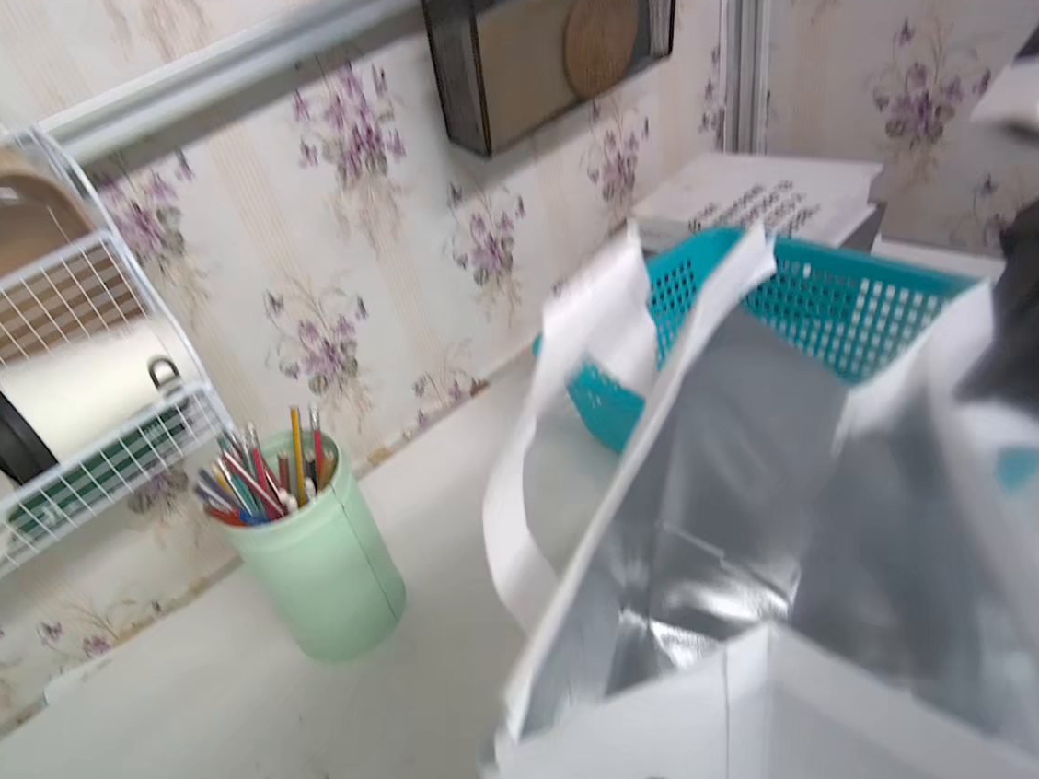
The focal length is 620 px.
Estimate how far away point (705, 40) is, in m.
0.808
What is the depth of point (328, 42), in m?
0.510
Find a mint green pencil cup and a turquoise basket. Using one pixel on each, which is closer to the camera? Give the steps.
Mint green pencil cup: pixel (314, 556), depth ≈ 44.7 cm
Turquoise basket: pixel (848, 303), depth ≈ 55.4 cm
Compare the depths: 44.7 < 55.4
Closer: mint green pencil cup
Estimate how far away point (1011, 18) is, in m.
0.626
